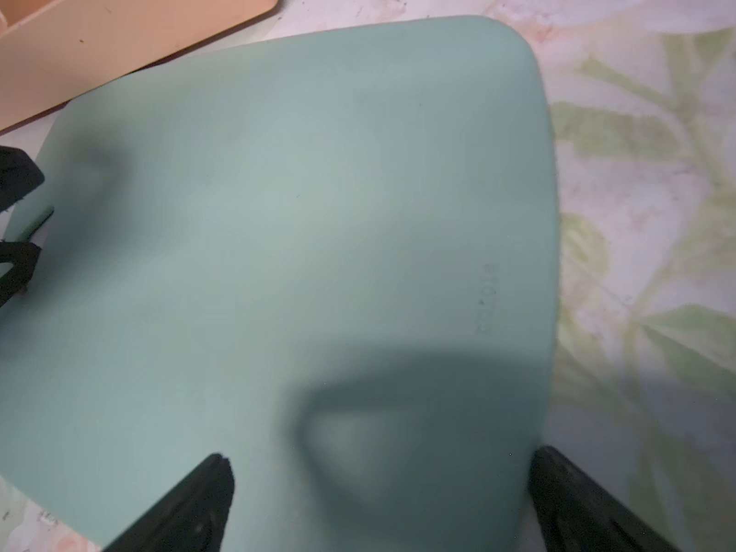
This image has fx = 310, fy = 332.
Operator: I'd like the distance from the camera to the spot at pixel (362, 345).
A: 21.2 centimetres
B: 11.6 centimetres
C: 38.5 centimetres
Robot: B: 11.6 centimetres
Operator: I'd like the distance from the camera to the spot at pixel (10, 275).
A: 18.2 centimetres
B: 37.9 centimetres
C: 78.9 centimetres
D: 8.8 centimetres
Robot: A: 18.2 centimetres
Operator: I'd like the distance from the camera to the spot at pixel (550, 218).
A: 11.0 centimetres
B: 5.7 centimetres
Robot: A: 11.0 centimetres
